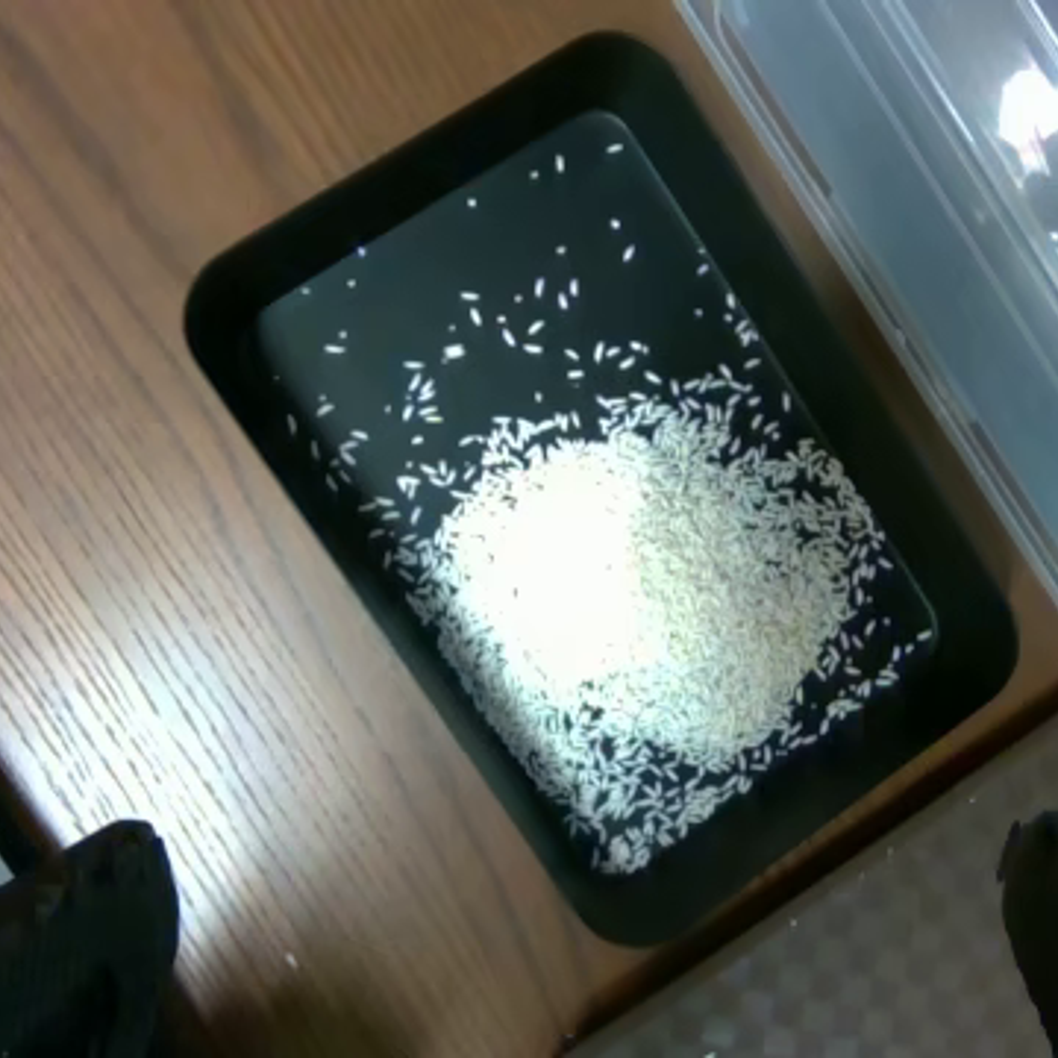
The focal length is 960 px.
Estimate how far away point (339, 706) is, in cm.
34.2
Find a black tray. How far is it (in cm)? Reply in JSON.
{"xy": [606, 74], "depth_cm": 34.5}
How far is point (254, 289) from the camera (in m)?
0.330
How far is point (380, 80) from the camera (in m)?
0.342
